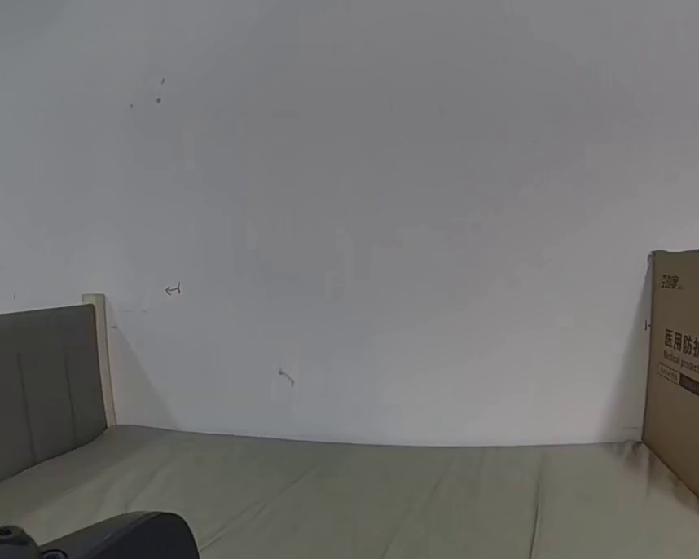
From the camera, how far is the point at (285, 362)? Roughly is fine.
About 46 in
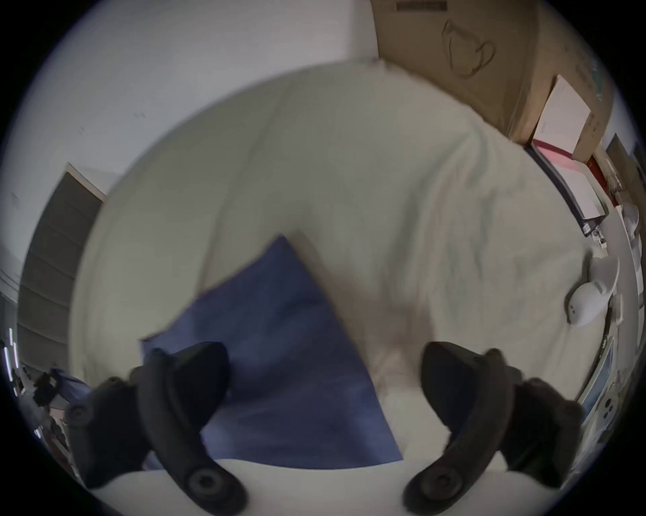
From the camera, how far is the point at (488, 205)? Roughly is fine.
About 4 in
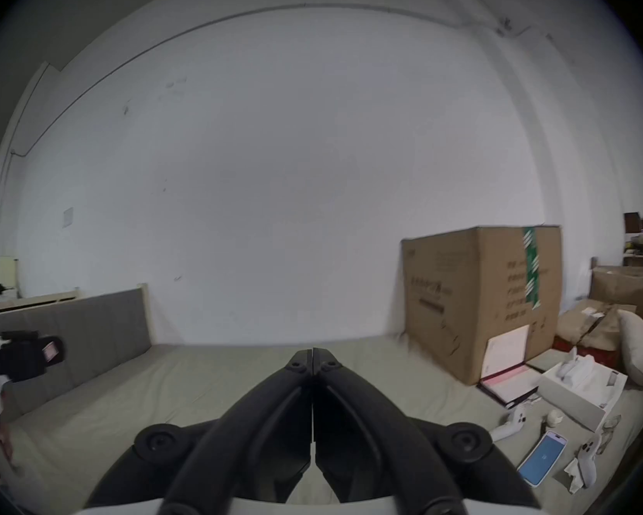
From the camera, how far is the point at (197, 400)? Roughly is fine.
About 21 in
